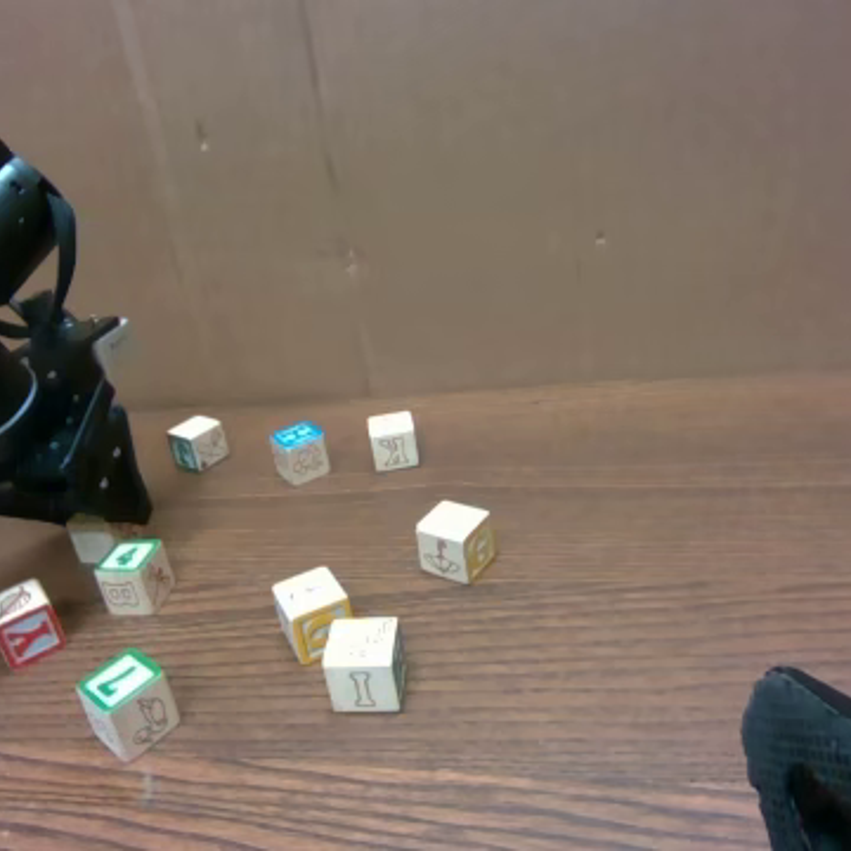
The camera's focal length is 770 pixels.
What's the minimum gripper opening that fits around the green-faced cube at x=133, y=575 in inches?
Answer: 1.7
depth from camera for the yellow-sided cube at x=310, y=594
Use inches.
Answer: 14.7
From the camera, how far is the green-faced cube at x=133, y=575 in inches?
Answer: 16.4
